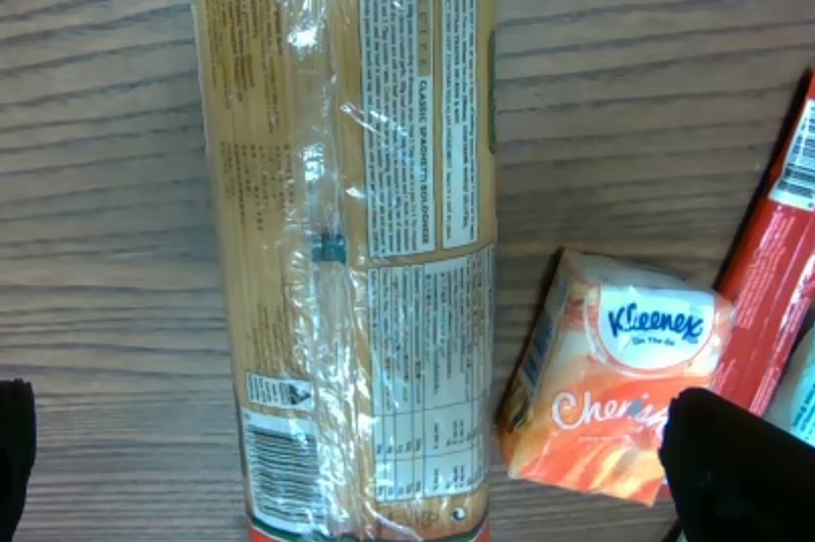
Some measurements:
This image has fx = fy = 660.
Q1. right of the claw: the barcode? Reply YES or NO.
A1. NO.

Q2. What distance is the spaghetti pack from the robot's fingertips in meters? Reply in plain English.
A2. That's about 0.084 metres.

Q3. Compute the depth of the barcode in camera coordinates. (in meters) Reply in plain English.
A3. It's about 0.202 metres away.

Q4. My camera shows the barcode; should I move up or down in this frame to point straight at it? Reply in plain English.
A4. It has to go down to point at the barcode.

